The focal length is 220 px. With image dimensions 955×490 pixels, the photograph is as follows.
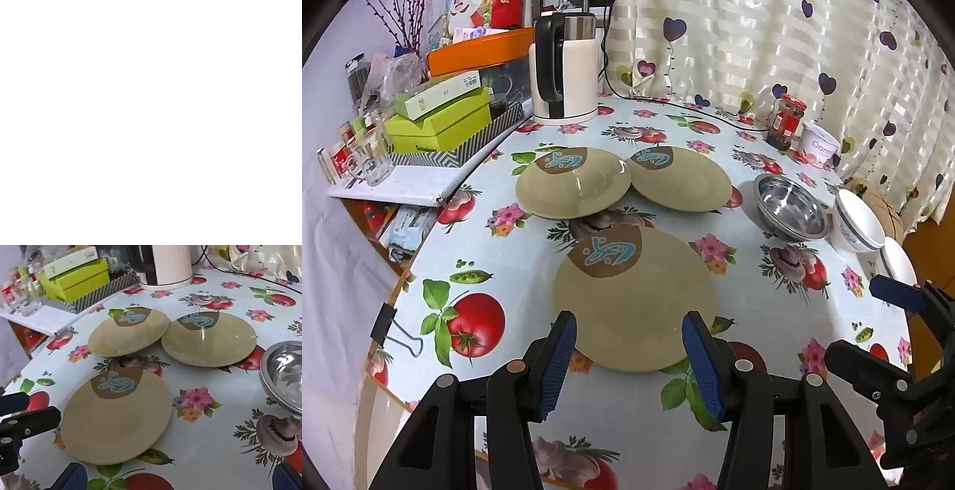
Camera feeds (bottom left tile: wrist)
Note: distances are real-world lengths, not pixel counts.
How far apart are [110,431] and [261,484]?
181mm

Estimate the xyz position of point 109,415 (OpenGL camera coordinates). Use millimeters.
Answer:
(-54, -60, -278)

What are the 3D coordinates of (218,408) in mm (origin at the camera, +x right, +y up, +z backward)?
(82, -49, -255)

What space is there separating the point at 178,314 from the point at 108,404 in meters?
0.244

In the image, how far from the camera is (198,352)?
0.332m

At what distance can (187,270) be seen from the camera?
54.3 cm

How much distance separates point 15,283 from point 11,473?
0.958 m

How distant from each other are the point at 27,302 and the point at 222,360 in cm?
69.7

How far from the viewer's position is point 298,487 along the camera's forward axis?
6.5 cm

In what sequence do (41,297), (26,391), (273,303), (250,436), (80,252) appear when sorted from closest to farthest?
1. (250,436)
2. (26,391)
3. (273,303)
4. (80,252)
5. (41,297)

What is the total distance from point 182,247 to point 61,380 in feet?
1.356

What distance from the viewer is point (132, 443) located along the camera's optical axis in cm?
23.6

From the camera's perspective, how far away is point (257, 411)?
24.0cm

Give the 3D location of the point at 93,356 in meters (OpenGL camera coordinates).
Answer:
(-0.104, 0.022, -0.390)

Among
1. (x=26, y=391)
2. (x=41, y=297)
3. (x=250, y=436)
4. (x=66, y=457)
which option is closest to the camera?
(x=250, y=436)

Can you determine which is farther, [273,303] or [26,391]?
[273,303]

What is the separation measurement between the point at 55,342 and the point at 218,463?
40.9 cm

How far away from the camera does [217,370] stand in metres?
0.303

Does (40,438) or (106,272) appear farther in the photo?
(106,272)

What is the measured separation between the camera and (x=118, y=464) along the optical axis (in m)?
0.228

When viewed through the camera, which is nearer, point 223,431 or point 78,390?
point 223,431

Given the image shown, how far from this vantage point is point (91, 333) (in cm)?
41.8

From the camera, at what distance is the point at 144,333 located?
38.9 centimetres
